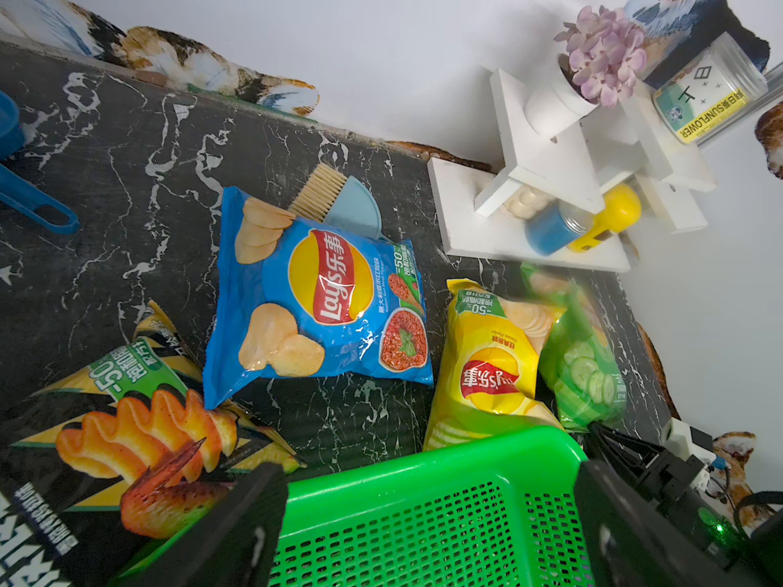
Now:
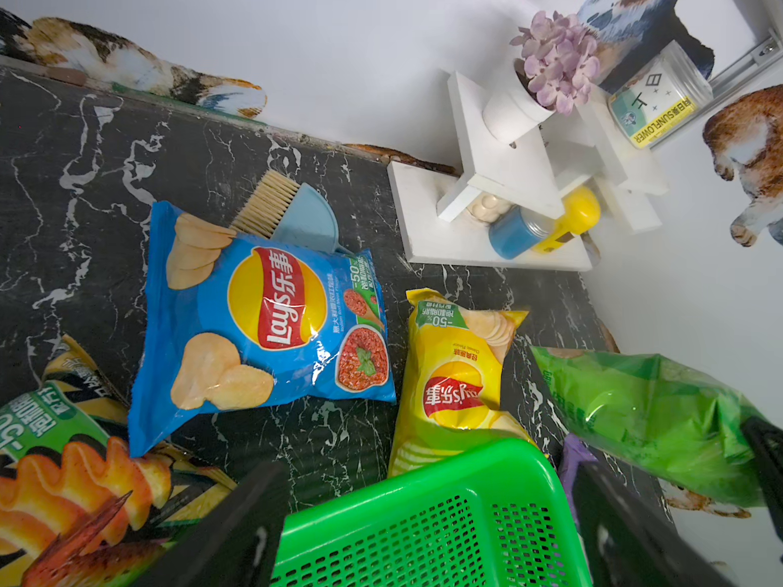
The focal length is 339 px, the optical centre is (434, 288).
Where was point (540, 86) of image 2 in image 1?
[584, 79]
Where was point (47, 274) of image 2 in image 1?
[134, 249]
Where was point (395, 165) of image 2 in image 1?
[435, 161]
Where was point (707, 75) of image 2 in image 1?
[761, 69]
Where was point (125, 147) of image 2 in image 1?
[198, 141]
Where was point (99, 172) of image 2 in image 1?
[177, 161]
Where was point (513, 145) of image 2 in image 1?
[554, 140]
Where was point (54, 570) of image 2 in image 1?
[145, 496]
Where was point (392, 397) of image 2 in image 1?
[429, 380]
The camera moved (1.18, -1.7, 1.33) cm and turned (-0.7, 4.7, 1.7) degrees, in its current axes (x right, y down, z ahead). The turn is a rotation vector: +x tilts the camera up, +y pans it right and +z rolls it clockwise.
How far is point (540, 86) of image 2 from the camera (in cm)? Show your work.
Same point in image 1: (584, 79)
Lens distortion: small, but non-square pixels can throw off triangulation
Depth by eye: about 32.4 cm
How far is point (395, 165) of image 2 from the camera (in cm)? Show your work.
Same point in image 1: (435, 161)
Lens distortion: small
With the camera's turn undone = (435, 161) rotated by (0.7, -4.7, -1.7) degrees = (403, 156)
Shift in y = 156 - 165 = -9 px, too small to triangulate
Depth by eye: about 50.4 cm
